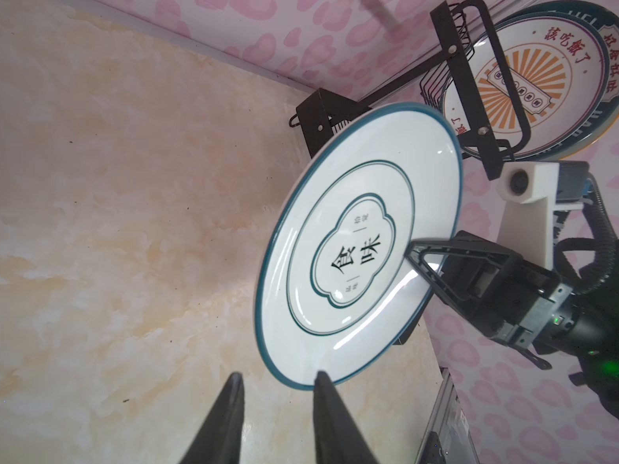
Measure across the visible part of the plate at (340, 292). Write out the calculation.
Actual span: about 18.8 cm
Opposite edges: (304, 389), (411, 103)
Span in the image = sqrt((411 - 304)^2 + (389 - 103)^2) = 305 px
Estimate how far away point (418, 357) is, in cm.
61.9
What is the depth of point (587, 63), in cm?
34.3
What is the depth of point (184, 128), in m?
0.313
